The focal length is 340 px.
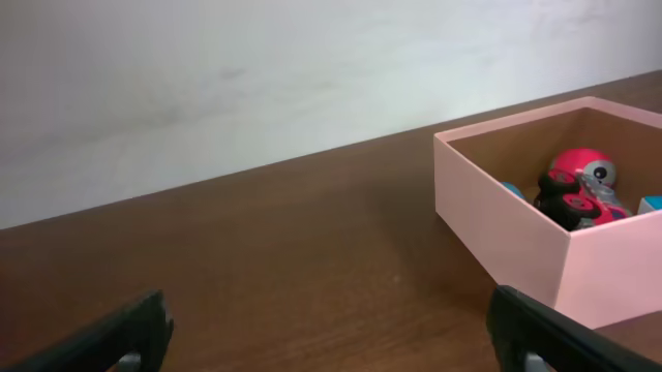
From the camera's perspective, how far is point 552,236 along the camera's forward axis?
0.703 ft

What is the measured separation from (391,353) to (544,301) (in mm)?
119

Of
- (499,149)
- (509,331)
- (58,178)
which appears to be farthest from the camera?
(58,178)

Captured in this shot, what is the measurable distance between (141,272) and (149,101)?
28.5cm

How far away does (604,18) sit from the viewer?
61.9cm

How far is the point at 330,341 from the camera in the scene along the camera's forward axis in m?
0.283

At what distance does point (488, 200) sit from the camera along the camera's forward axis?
28.3cm

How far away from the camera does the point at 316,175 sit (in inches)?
21.86

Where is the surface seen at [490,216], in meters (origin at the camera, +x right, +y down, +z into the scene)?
(0.136, 0.025, 0.288)

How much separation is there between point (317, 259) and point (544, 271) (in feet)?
0.722

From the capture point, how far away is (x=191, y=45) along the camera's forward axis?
519 mm

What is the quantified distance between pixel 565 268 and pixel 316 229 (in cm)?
27.3

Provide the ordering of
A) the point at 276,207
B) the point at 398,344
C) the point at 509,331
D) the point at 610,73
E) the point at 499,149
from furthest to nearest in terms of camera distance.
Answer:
the point at 610,73 > the point at 276,207 > the point at 499,149 > the point at 398,344 > the point at 509,331

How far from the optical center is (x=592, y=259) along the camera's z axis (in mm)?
211

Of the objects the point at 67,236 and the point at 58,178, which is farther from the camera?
the point at 58,178

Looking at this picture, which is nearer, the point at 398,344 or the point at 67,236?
the point at 398,344

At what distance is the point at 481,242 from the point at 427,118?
1.258ft

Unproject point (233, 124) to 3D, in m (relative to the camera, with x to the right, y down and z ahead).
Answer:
(-0.172, -0.109, 0.586)

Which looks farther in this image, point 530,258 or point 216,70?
point 216,70

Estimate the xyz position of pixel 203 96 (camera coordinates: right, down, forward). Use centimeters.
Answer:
(-21.4, -15.1, 55.6)

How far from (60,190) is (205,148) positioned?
262 millimetres

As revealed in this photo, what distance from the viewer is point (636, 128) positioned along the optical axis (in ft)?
1.064

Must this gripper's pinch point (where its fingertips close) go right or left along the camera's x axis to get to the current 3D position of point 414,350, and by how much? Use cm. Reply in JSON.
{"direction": "right", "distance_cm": 6.6}

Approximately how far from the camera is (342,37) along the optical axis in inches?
21.79

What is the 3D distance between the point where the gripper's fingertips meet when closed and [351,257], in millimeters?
278

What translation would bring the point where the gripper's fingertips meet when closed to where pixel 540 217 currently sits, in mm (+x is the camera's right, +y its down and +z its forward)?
(140, -13, 126)

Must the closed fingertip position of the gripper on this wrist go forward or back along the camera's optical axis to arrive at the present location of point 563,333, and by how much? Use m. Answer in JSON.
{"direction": "back", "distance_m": 0.029}
